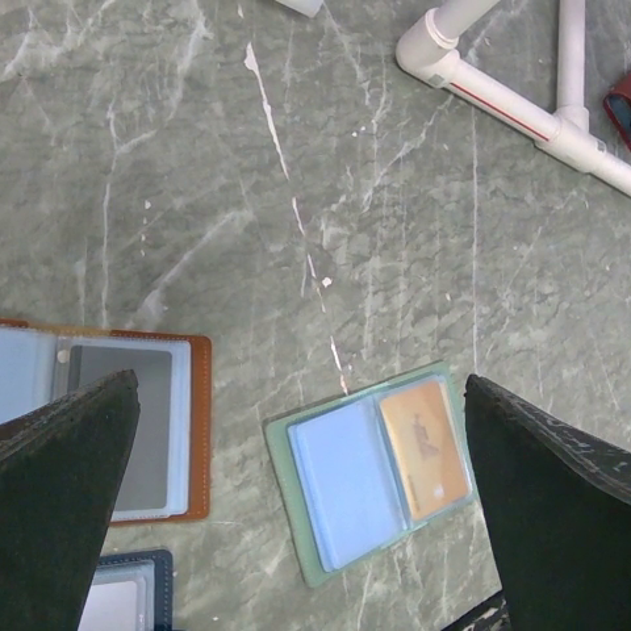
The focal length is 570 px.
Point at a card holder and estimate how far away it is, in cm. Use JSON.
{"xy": [371, 463], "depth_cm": 37.5}
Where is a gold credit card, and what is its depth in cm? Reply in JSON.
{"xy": [414, 408], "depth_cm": 40.1}
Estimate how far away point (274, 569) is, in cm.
34.0
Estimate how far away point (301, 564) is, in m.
0.346
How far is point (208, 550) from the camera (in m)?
0.322
